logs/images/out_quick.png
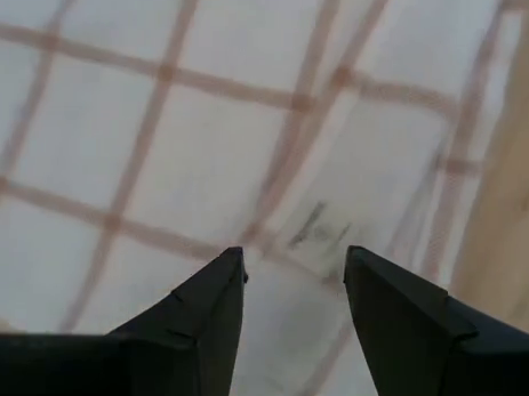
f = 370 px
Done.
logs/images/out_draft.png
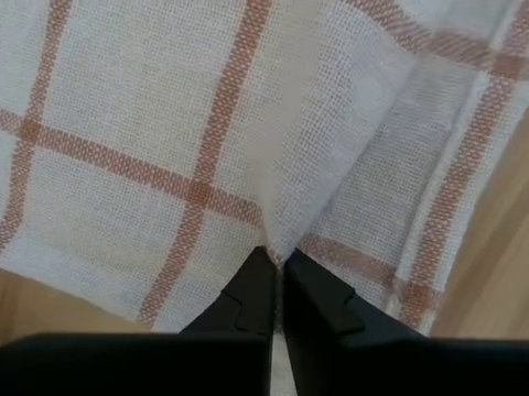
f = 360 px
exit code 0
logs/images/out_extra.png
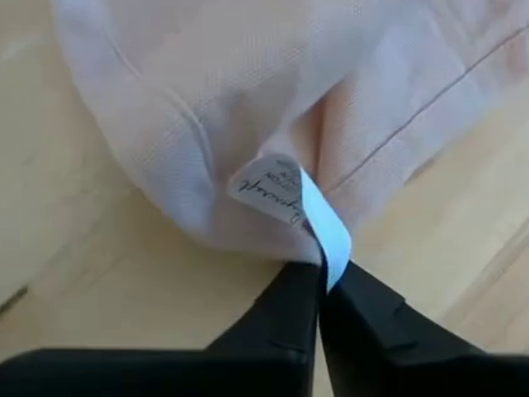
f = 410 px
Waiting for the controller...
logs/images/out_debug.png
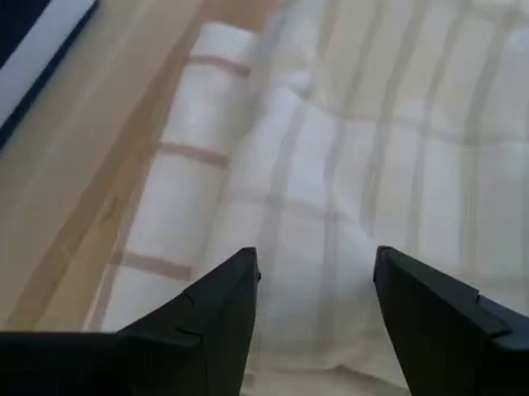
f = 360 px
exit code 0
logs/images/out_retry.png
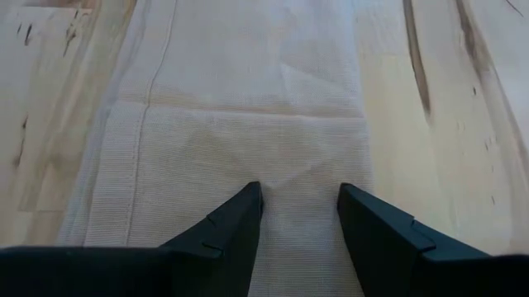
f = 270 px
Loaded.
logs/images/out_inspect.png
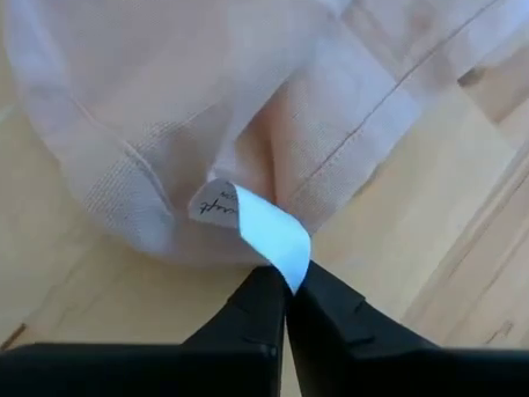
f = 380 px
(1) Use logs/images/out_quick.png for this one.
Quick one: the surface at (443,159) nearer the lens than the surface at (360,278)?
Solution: nope
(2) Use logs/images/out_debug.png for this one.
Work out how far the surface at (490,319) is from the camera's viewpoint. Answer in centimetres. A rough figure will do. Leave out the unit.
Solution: 6
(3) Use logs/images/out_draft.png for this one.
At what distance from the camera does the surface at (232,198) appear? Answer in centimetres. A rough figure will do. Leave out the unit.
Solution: 11
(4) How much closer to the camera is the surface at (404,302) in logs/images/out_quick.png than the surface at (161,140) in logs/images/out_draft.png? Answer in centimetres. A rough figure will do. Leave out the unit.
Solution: 4
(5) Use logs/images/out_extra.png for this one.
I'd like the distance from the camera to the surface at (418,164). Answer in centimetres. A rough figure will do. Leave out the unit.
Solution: 12
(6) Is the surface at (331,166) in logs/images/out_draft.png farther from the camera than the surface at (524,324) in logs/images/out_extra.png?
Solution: nope
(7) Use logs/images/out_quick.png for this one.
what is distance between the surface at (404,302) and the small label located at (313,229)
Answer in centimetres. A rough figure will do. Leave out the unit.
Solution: 7
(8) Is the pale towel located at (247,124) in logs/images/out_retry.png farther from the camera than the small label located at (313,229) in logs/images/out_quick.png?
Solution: nope
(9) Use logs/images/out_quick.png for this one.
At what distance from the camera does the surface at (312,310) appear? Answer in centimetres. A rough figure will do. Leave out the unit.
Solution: 14
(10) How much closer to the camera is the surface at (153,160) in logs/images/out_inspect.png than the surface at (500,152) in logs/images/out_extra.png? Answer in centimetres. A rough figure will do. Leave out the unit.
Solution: 3
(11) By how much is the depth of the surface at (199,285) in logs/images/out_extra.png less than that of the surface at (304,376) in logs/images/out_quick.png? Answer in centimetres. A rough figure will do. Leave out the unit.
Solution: 3
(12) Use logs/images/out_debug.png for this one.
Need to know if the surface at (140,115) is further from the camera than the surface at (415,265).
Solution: yep
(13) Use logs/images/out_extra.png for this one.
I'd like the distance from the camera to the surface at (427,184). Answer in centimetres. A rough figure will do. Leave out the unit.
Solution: 12
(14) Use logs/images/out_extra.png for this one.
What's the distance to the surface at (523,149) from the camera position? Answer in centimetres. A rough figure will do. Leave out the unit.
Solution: 13
